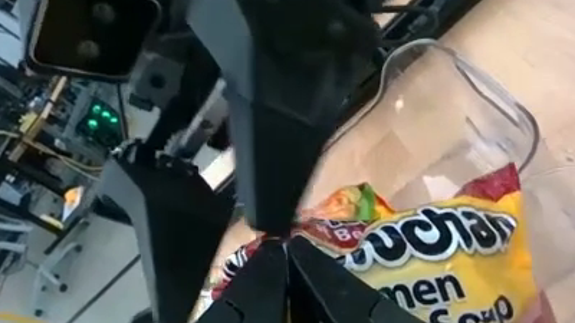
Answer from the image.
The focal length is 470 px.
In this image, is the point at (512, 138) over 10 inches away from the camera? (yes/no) yes
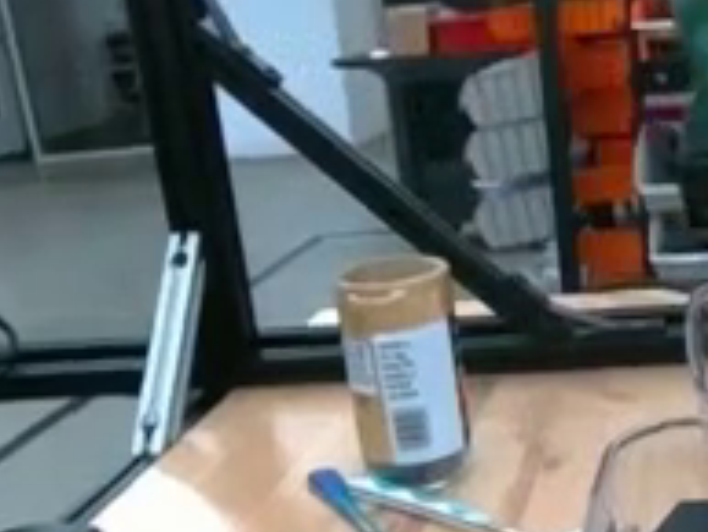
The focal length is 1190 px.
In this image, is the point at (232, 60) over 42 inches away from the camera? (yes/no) no
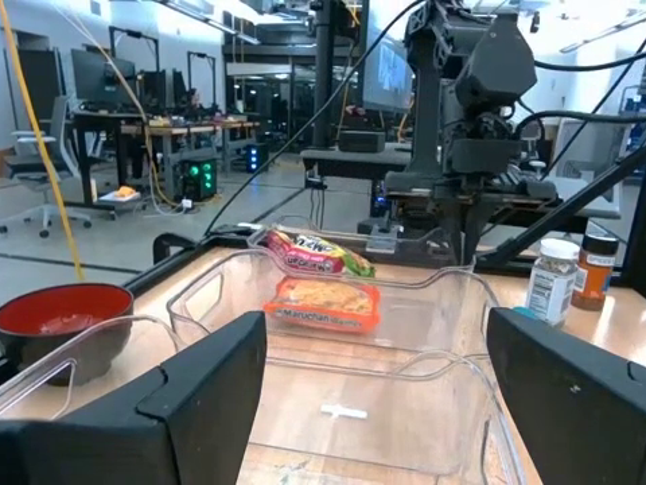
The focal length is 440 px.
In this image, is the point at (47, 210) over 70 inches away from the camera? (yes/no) yes
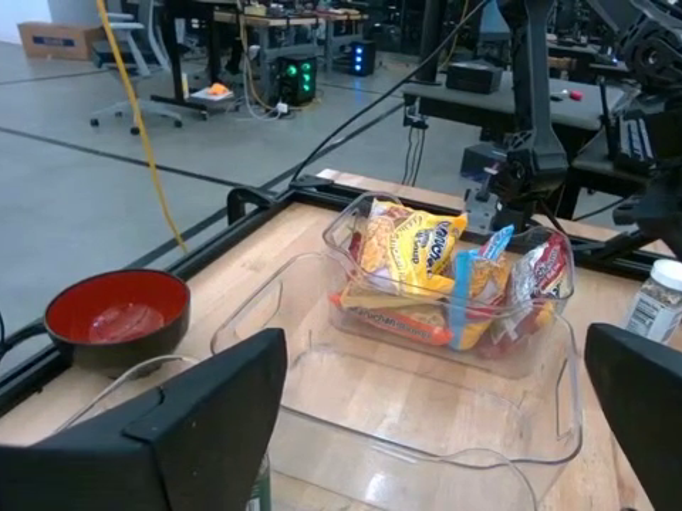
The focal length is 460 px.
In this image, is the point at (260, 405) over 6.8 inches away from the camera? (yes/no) no
